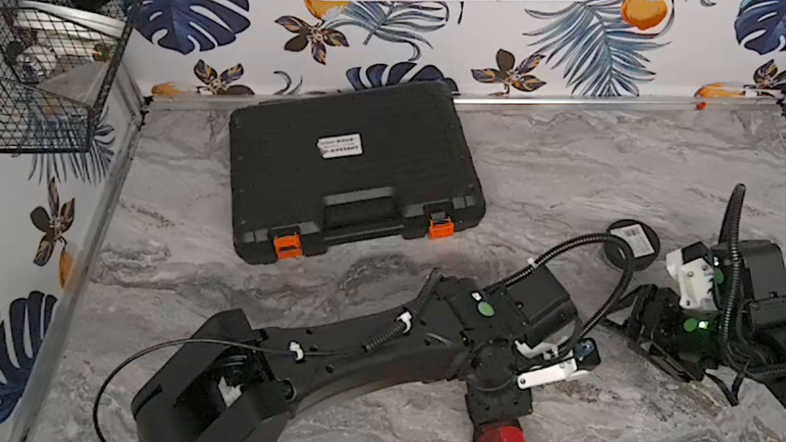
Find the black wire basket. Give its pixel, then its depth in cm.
(21, 53), 85.3 cm
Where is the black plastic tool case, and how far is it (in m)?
(309, 175), 1.082 m
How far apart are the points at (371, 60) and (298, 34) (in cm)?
13.2
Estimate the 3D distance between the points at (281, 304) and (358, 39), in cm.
46.9
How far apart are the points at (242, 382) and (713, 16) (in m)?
0.962
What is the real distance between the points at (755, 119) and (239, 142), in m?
0.886
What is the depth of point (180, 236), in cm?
107.0
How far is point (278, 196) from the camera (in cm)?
102.1
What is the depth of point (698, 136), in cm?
119.6
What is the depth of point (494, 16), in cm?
114.0
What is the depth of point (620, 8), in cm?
112.7
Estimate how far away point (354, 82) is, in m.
1.270
